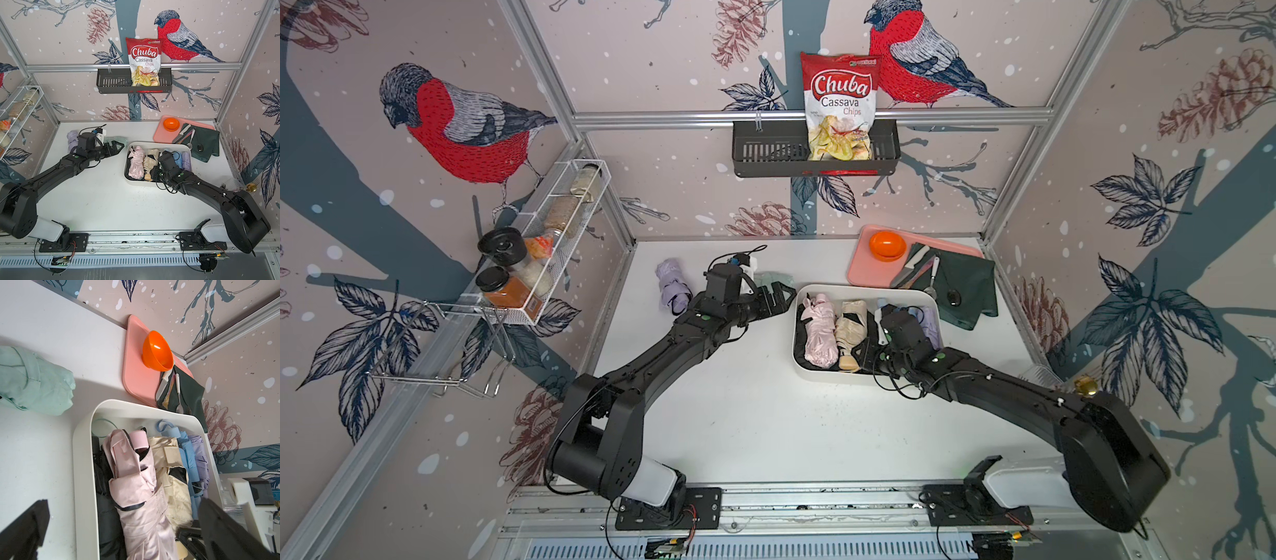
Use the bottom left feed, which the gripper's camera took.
1. For alignment with the storage box seen at (84, 486), would you move the gripper left or right?
Left
2. What's the remaining forward stroke to the storage box seen at (84, 486), in centimetres? Round it.
Approximately 8 cm
